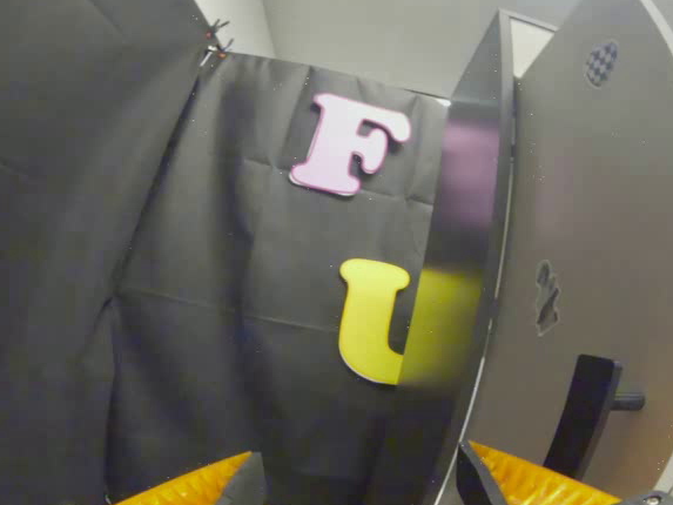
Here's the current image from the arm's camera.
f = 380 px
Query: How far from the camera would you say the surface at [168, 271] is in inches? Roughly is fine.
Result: 30
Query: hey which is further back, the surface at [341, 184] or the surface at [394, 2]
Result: surface at [394, 2]
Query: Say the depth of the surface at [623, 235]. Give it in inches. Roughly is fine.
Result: 7
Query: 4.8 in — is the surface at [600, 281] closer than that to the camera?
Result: Nope.
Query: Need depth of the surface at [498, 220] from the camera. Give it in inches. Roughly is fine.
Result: 14
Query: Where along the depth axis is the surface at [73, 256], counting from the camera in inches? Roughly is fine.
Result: 23
